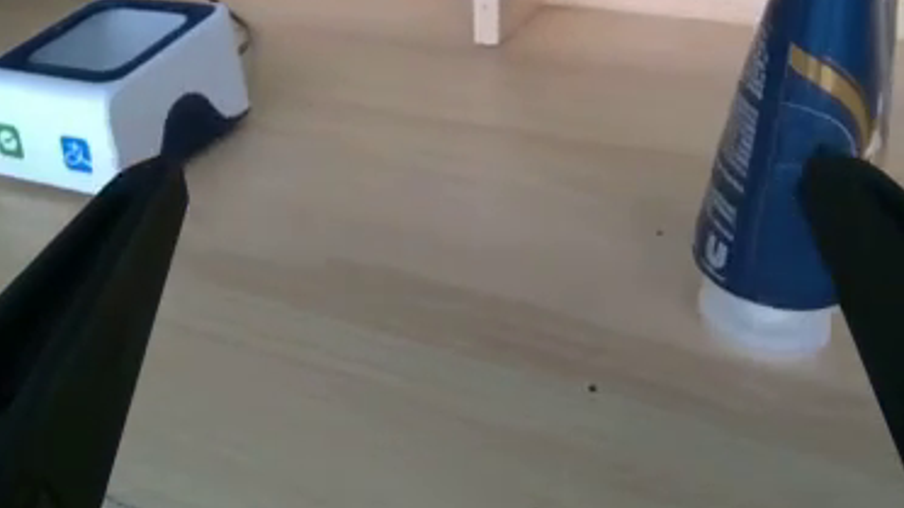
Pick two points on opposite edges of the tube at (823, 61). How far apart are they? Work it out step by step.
Actual size ≈ 3.8 cm
Endpoints: (755, 41), (890, 81)
Size in the image = √((890 - 755)² + (81 - 41)²) = 141 px
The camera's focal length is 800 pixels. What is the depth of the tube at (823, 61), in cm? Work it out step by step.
Distance = focal length · actual size / size in the image = 800 · 3.8 / 141 = 21.6 cm
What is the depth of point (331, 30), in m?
0.613
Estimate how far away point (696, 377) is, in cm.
27.8
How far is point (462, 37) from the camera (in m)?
0.585
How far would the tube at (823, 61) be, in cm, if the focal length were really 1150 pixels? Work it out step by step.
Distance = focal length · actual size / size in the image = 1150 · 3.8 / 141 = 31.0 cm
